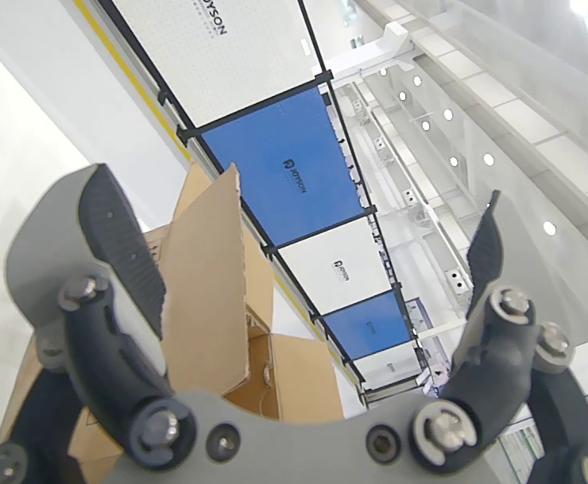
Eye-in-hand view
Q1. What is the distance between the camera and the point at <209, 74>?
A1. around 243 centimetres

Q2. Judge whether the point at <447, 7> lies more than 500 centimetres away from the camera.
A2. yes

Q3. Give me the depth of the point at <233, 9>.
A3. around 213 centimetres

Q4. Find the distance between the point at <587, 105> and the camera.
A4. around 482 centimetres

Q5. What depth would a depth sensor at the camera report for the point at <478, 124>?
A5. around 638 centimetres

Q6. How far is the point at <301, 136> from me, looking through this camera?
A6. around 290 centimetres

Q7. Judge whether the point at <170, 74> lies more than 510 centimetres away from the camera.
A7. no

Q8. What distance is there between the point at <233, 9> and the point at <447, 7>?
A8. around 601 centimetres

